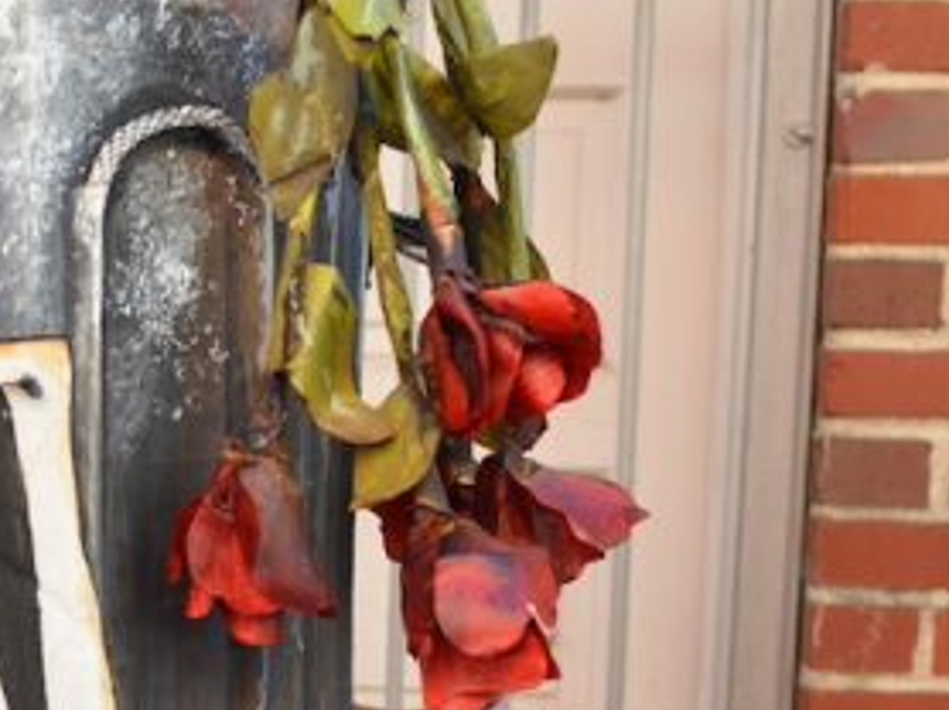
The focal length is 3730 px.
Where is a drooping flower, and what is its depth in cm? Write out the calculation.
Location: (476, 612)
Opposite edges: (448, 517), (496, 701)
Size in pixels = √((496 - 448)² + (701 - 517)²) = 190 px
Real size ≈ 8.4 cm
Depth = focal length · real size / size in pixels = 3730 · 8.4 / 190 = 164.9 cm
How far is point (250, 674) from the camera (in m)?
1.770
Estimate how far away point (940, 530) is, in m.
3.204
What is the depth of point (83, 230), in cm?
167.2
